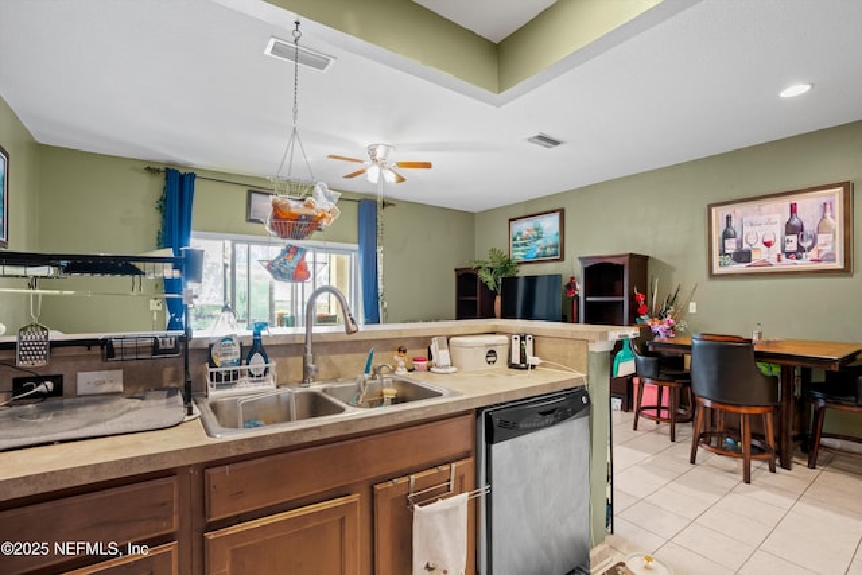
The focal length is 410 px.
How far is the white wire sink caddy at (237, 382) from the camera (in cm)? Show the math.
Edge pixels: (206, 382), (275, 377)
Actual size ≈ 25.5 cm
Size in the image = sqrt((275 - 206)^2 + (382 - 377)^2) = 69 px
Depth = focal length * actual size / size in the image = 410 * 25.5 / 69 = 151.5 cm
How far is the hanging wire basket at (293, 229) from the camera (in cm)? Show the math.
Edge pixels: (267, 226), (319, 228)
Actual size ≈ 24.9 cm
Size in the image = sqrt((319 - 267)^2 + (228 - 226)^2) = 52 px
Depth = focal length * actual size / size in the image = 410 * 24.9 / 52 = 196.3 cm
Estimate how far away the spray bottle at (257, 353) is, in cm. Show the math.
Edge pixels: (255, 322), (258, 377)
Actual size ≈ 21.4 cm
Size in the image = sqrt((258 - 255)^2 + (377 - 322)^2) = 55 px
Depth = focal length * actual size / size in the image = 410 * 21.4 / 55 = 159.5 cm
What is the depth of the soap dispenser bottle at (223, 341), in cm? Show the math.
Edge pixels: (225, 305), (224, 387)
Actual size ≈ 30.2 cm
Size in the image = sqrt((225 - 224)^2 + (387 - 305)^2) = 82 px
Depth = focal length * actual size / size in the image = 410 * 30.2 / 82 = 151.0 cm
